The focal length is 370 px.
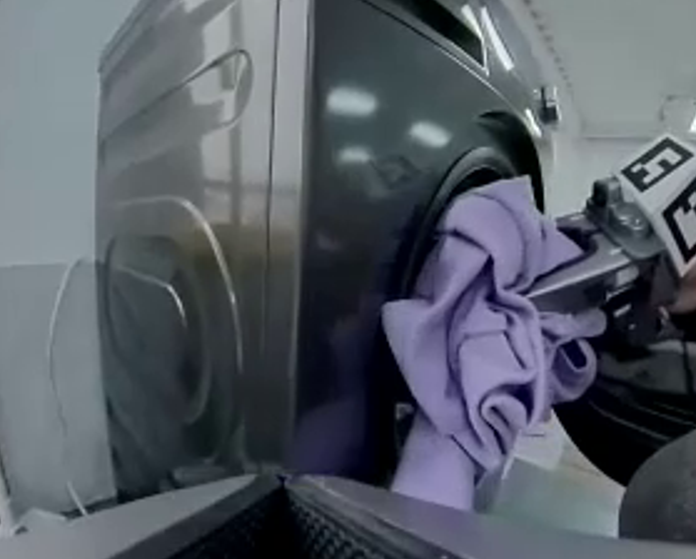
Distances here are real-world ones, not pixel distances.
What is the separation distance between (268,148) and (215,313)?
126mm

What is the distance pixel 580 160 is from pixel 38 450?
20.327 ft

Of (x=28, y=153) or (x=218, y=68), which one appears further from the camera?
(x=28, y=153)

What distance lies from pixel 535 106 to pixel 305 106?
1.394 ft

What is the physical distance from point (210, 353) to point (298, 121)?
181 millimetres

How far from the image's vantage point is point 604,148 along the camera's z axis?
473.6cm

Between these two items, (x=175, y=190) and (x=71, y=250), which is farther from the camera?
(x=71, y=250)

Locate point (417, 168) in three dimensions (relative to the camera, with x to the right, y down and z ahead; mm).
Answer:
(51, -80, 271)

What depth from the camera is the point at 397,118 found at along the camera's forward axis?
0.804 feet

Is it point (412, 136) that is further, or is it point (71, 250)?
point (71, 250)

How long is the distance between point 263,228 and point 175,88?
18.8 cm

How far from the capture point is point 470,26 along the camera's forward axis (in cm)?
30.3

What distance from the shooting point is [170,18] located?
30.2cm

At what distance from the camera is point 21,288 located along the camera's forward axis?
0.453m

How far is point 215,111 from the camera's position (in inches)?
9.95

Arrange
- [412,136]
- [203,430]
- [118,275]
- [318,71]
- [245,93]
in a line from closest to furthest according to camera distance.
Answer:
[318,71]
[245,93]
[412,136]
[203,430]
[118,275]

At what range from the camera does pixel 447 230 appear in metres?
0.273

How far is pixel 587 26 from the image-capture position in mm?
2962

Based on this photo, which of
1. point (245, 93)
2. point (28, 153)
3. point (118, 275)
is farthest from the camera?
point (28, 153)

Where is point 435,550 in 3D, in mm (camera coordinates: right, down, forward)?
(18, 51, 63)

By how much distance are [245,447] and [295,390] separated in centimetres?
7.8

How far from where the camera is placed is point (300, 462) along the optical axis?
0.225 m

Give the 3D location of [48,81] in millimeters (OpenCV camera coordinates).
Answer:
(-587, -416, 575)
